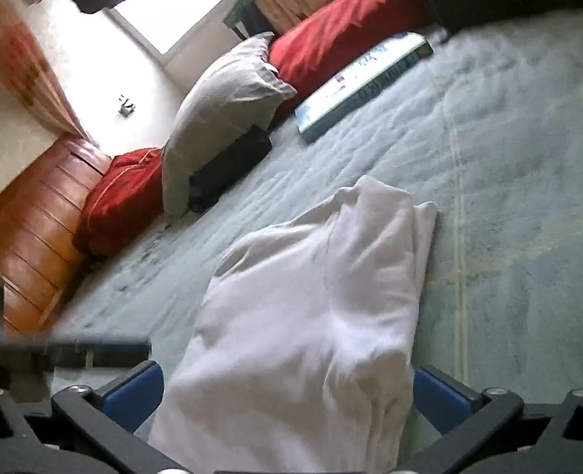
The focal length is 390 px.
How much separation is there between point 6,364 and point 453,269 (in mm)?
299

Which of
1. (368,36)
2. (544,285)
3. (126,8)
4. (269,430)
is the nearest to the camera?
(544,285)

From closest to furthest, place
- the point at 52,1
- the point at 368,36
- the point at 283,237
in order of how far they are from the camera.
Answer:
the point at 283,237 → the point at 368,36 → the point at 52,1

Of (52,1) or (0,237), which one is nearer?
(0,237)

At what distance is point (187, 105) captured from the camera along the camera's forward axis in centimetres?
101.8

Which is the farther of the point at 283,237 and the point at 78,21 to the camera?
the point at 78,21

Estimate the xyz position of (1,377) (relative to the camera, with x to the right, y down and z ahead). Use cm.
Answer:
(-20.8, 9.4, 21.0)

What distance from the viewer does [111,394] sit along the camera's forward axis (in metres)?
0.09

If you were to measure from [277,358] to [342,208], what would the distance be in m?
0.12

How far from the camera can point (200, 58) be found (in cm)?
256.9

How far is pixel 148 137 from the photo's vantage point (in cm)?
235.3

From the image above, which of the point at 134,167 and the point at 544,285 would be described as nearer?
the point at 544,285

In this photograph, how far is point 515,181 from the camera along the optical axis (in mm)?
235

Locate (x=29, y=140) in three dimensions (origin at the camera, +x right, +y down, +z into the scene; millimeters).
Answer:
(-1296, -515, 1605)

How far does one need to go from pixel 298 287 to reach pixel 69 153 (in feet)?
6.19

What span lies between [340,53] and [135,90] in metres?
2.07

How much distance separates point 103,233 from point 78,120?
93.4 centimetres

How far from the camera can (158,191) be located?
111.4 cm

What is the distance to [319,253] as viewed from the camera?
270 millimetres

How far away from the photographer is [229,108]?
818 mm

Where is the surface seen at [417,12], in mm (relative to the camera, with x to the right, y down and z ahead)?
(254, -468, 684)

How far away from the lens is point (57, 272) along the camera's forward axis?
1405 millimetres

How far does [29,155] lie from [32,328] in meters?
0.88
